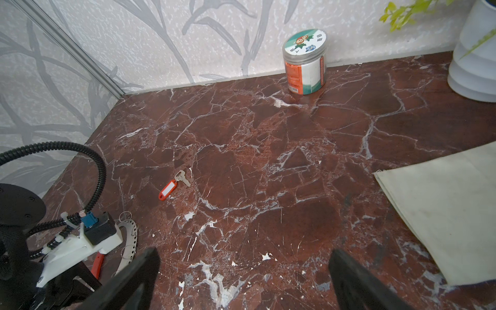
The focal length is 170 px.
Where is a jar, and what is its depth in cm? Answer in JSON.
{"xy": [303, 48], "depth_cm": 32.4}
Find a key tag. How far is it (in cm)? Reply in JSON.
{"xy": [168, 190], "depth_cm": 37.4}
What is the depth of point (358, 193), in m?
0.253
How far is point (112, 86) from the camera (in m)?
0.731
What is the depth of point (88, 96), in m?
0.682
